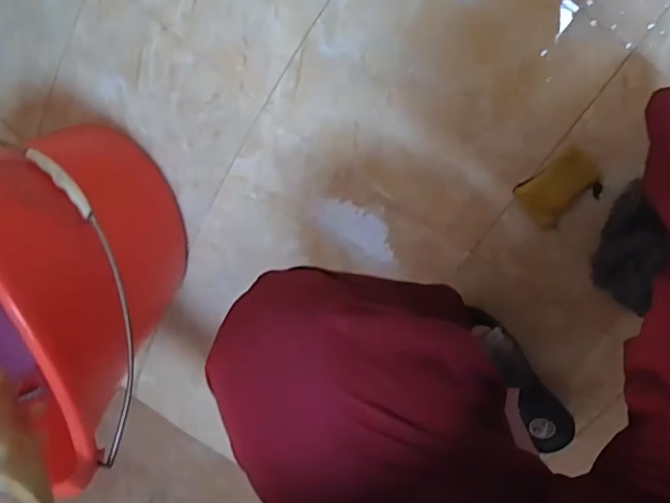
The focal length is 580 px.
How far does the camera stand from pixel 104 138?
767 millimetres

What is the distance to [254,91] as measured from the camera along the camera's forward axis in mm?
672

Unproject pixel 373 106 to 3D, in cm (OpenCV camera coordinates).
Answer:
(4.1, -16.0, 63.5)

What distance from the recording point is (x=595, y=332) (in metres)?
0.678

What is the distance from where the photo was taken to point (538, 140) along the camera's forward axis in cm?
59.4

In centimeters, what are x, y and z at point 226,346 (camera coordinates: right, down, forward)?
(-7.7, 6.5, 38.9)

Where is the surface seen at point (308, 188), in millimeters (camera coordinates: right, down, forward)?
(-33, -74, 709)

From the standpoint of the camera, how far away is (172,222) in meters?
0.771

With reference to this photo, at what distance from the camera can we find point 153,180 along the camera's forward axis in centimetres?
76.3

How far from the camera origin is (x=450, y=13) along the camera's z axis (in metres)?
0.566

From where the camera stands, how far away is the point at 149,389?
0.963 m

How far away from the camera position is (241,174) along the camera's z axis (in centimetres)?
72.8
